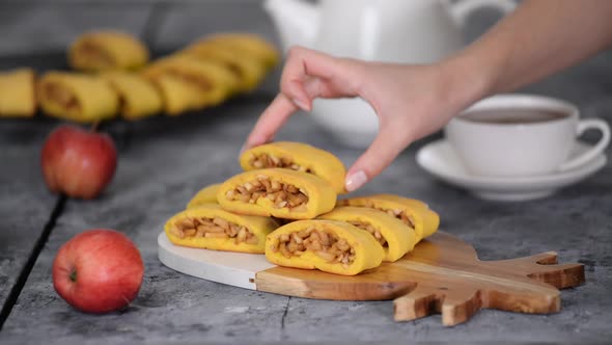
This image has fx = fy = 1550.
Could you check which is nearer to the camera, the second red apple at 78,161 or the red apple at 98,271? Pretty sure it's the red apple.
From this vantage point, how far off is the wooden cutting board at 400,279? Approximately 40.7 inches.
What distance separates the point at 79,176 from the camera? The depth is 50.2 inches.
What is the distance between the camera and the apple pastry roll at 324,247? Depth: 41.1 inches.
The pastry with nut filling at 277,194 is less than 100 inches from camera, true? Yes
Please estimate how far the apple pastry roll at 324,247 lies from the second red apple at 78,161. Looks like 12.6 inches.
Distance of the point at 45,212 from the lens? Its depth is about 49.6 inches.
